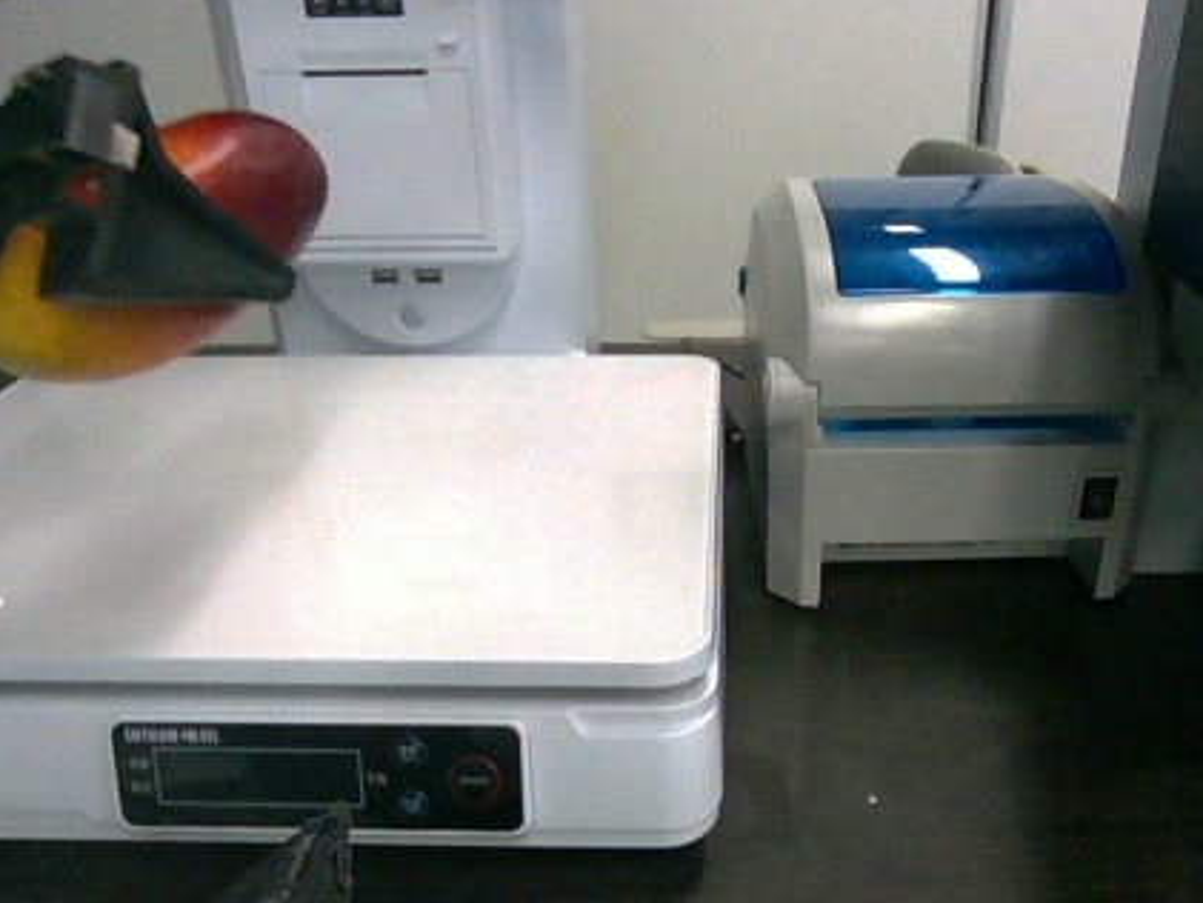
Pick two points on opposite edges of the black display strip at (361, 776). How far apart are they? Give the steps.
Physical span ≈ 13.0 cm
Edges: (115, 772), (520, 779)
Apparent span = √((520 − 115)² + (779 − 772)²) = 405 px
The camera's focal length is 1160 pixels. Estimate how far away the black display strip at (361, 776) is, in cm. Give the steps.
Depth = focal length × physical span ÷ apparent span = 1160 × 13.0 ÷ 405 = 37.2 cm
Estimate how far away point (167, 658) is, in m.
0.357
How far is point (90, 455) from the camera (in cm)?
49.5
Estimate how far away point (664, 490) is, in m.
0.463
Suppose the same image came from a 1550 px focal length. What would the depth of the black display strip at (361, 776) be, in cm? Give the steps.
Depth = focal length × physical span ÷ apparent span = 1550 × 13.0 ÷ 405 = 49.8 cm
